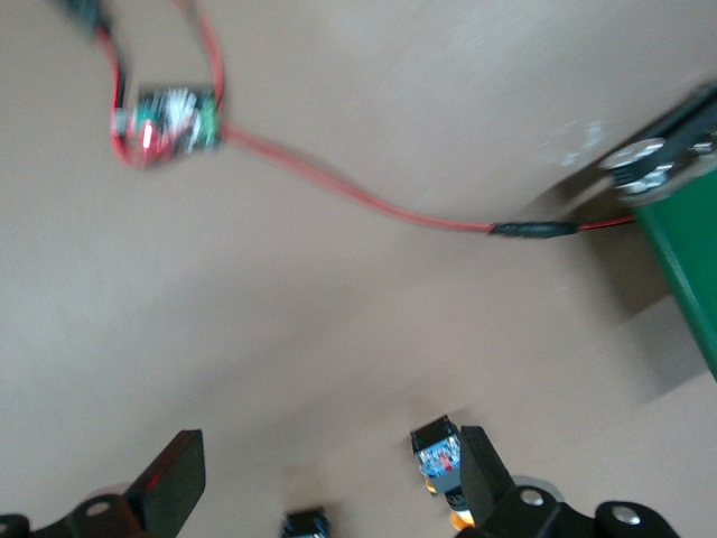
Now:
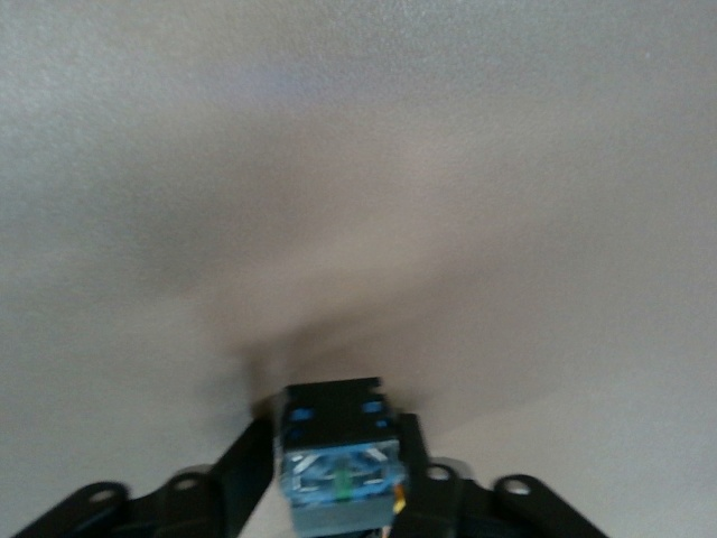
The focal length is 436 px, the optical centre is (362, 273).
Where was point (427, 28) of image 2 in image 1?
[274, 393]
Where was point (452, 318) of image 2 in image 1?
[326, 481]
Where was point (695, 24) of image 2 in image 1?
[367, 365]
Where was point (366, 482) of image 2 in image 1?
out of view
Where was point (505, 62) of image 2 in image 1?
[305, 394]
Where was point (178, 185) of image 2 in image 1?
[210, 457]
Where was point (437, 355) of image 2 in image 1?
[327, 498]
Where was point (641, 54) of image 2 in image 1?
[353, 378]
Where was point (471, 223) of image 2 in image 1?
[317, 445]
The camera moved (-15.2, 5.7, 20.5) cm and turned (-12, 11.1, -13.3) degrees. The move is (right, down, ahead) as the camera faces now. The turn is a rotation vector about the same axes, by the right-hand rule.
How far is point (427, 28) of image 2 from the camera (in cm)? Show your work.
In image 1: (274, 393)
Lens distortion: small
Corrected for the turn = (274, 393) rotated by (12, -11.1, 13.3) degrees = (170, 270)
Shift in x = 170 - 427 = -257 px
Pixels from centre = 170 - 362 = -192 px
Depth = (focal length * move right - pixels from centre * move ahead) / shift = (436 * (-15.2) - (-192) * 20.5) / (-257) = (-6627.2 - (-3936)) / (-257) = -2691.2 / (-257) = 10.5 cm
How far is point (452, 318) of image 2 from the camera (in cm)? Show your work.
In image 1: (326, 481)
Lens distortion: small
Corrected for the turn = (326, 481) rotated by (12, -11.1, 13.3) degrees = (209, 362)
Shift in x = 209 - 452 = -243 px
Pixels from centre = 209 - 362 = -153 px
Depth = (focal length * move right - pixels from centre * move ahead) / shift = (436 * (-15.2) - (-153) * 20.5) / (-243) = (-6627.2 - (-3136.5)) / (-243) = -3490.7 / (-243) = 14.4 cm
